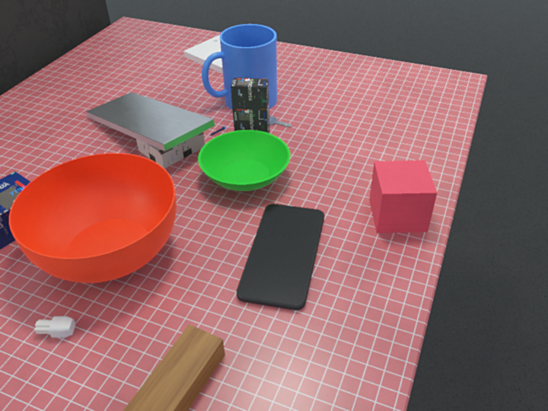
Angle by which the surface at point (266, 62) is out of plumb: 0 degrees
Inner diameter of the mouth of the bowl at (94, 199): 16.6 cm
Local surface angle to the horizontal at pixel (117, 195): 50 degrees
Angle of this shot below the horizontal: 41 degrees
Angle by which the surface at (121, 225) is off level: 0 degrees
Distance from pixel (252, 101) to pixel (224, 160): 8.6 cm
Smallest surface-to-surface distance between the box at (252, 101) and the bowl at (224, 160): 0.9 cm
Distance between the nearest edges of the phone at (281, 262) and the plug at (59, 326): 16.0 cm
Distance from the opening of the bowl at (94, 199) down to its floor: 7.0 cm
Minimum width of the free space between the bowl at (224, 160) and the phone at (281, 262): 2.4 cm
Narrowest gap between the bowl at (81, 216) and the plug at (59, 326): 3.4 cm
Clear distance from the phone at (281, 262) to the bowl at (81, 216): 8.7 cm
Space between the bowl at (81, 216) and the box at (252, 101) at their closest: 15.5 cm
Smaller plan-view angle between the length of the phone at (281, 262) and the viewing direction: 13 degrees
